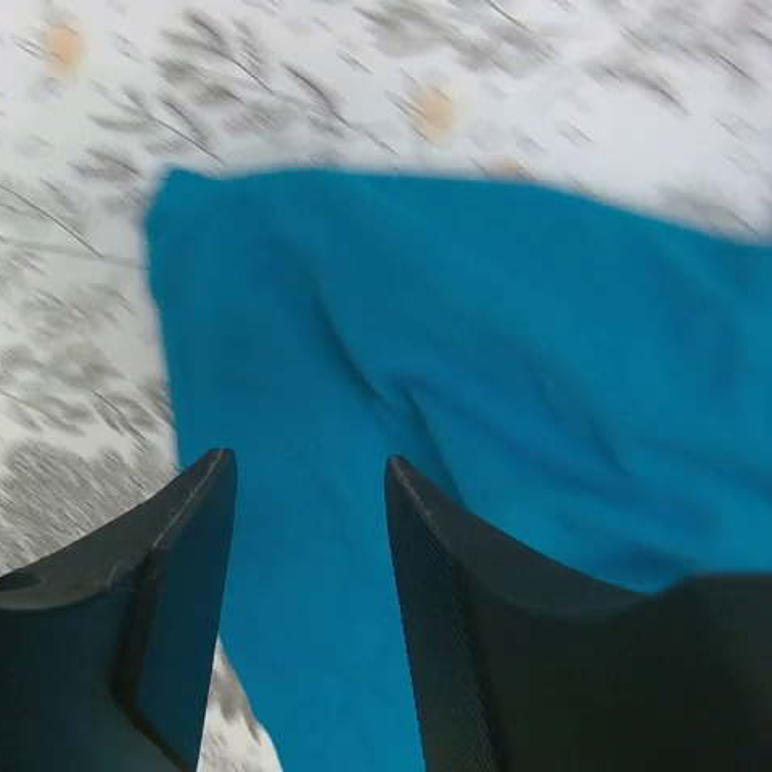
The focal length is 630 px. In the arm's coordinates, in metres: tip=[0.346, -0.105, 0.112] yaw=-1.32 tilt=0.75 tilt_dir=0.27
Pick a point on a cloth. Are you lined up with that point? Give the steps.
Cloth: pixel (610, 377)
Going straight down, the gripper lands at: (314, 409)
Error right in the image ≈ 0.100 m
Error up in the image ≈ 0.016 m
Image right, in the arm's axes = (cos(yaw), sin(yaw)) = (cos(-1.32), sin(-1.32)) = (0.248, -0.969)
Image up, in the arm's axes = (-sin(yaw), cos(yaw)) = (0.969, 0.248)
Move = error right · image right + error up · image up = 0.100 · (0.248, -0.969) + 0.016 · (0.969, 0.248) = (0.040, -0.093) m
Goal = tip + move = (0.346, -0.105) + (0.040, -0.093) = (0.386, -0.198) m
Distance to move = √(0.040² + (-0.093)²) = 0.101 m
Lined up (within 0.02 m)? 0.101 ≥ 0.02, so no
